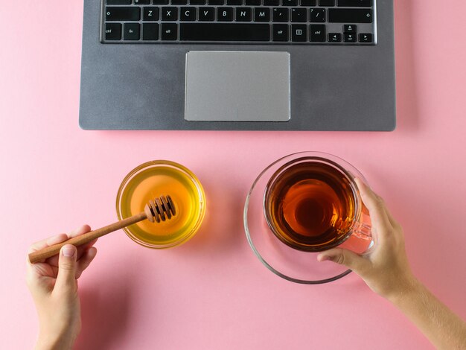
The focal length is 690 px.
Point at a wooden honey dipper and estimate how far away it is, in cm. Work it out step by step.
Location: (149, 214)
Edges: (29, 260), (173, 205)
Size in the image = √((173 − 29)² + (260 − 205)²) = 154 px
Actual size ≈ 15.4 cm
Distance from the camera = focal length × actual size / size in the image = 690 × 15.4 / 154 = 69.0 cm
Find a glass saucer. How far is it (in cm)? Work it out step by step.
Location: (278, 249)
Edges: (258, 176), (304, 283)
Size in the image = √((304 − 258)² + (283 − 176)²) = 116 px
Actual size ≈ 12.0 cm
Distance from the camera = focal length × actual size / size in the image = 690 × 12.0 / 116 = 71.4 cm
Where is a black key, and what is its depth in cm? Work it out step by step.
Location: (224, 32)
Edges: (179, 31), (269, 32)
Size in the image = √((269 − 179)² + (32 − 31)²) = 90 px
Actual size ≈ 9.4 cm
Distance from the camera = focal length × actual size / size in the image = 690 × 9.4 / 90 = 72.1 cm
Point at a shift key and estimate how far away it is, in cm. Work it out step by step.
Location: (350, 15)
Edges: (328, 15), (372, 16)
Size in the image = √((372 − 328)² + (16 − 15)²) = 44 px
Actual size ≈ 4.5 cm
Distance from the camera = focal length × actual size / size in the image = 690 × 4.5 / 44 = 70.6 cm
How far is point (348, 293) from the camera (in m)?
0.722
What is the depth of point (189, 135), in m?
0.734
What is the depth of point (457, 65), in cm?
73.8
